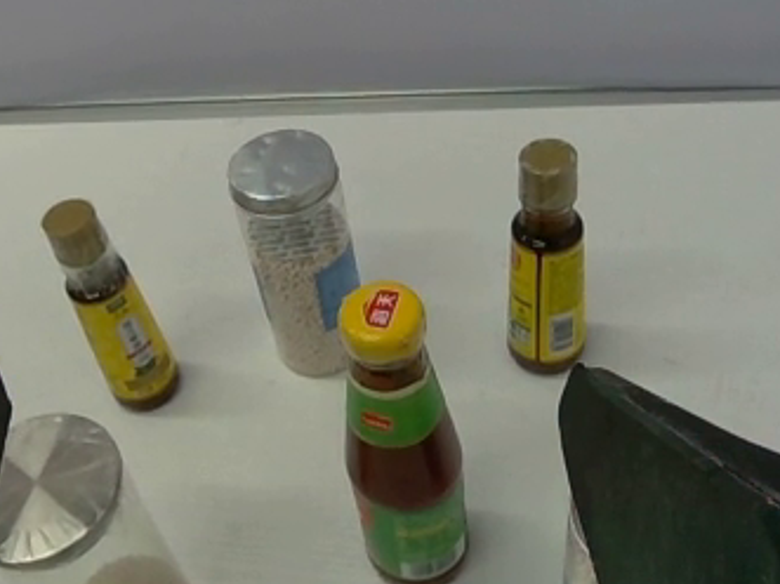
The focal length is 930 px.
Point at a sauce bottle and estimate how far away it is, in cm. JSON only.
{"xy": [404, 439], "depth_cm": 37.7}
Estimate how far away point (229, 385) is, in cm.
57.6
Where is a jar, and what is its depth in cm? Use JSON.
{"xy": [74, 528], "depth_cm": 35.2}
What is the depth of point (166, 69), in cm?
80.0
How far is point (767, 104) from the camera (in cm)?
66.2
